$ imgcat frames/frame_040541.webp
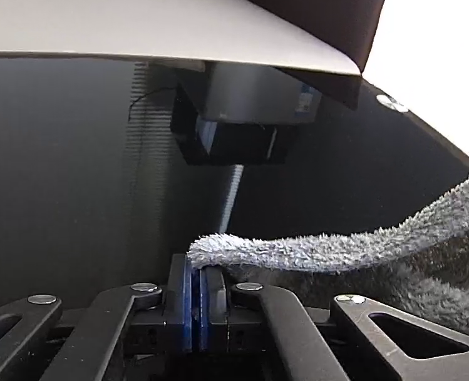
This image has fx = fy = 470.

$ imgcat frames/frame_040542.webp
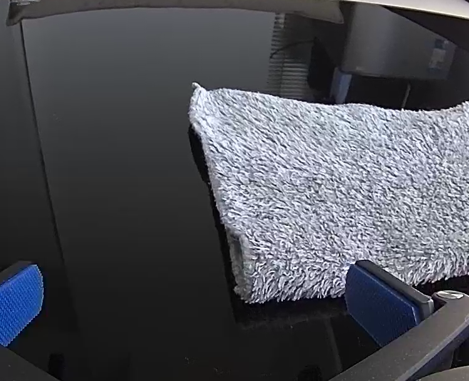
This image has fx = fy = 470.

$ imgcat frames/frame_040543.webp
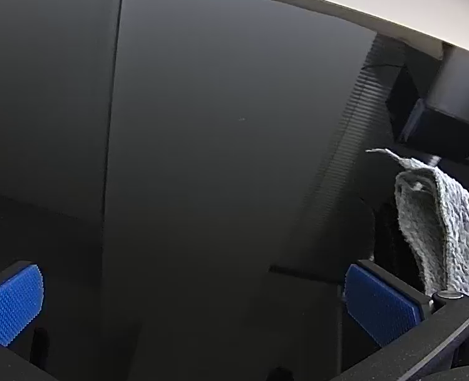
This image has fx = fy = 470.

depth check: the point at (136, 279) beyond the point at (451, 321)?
Yes
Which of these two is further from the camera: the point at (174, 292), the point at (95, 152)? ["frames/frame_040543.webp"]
The point at (95, 152)
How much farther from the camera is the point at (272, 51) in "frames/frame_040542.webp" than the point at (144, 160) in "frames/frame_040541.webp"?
9.2 cm
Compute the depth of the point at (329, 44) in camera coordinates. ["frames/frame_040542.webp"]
Approx. 40.2 cm
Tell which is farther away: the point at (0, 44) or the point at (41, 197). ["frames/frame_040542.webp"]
The point at (0, 44)
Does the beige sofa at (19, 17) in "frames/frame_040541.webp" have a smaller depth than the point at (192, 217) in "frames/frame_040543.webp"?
No
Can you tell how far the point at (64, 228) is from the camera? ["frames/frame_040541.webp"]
Approx. 21.9 cm
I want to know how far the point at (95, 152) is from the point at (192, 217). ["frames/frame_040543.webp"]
Approx. 6.5 cm
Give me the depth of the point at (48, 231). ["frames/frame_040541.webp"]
Approx. 21.3 cm
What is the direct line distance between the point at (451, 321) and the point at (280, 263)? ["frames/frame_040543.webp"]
Approx. 13.3 cm
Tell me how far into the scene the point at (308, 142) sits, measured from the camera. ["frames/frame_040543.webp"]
Approx. 28.5 cm
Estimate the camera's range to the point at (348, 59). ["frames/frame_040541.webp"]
Approx. 84.6 cm
